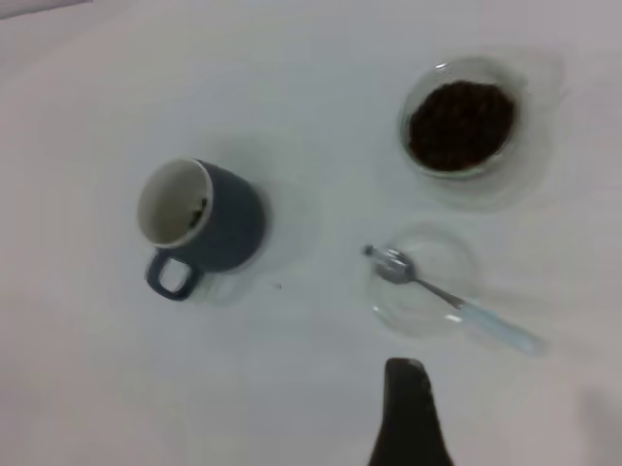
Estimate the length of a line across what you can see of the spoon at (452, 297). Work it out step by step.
Actual size: about 15.3 cm
Opposite edges: (363, 250), (544, 346)
Size in the image = sqrt((544 - 363)^2 + (346 - 250)^2) = 205 px
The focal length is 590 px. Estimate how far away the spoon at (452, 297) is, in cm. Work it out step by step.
Distance = focal length * actual size / size in the image = 590 * 15.3 / 205 = 44.0 cm
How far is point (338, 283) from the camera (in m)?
0.494
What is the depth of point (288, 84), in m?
0.564
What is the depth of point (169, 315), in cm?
56.5
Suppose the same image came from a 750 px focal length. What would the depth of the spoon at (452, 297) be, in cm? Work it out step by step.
Distance = focal length * actual size / size in the image = 750 * 15.3 / 205 = 56.0 cm
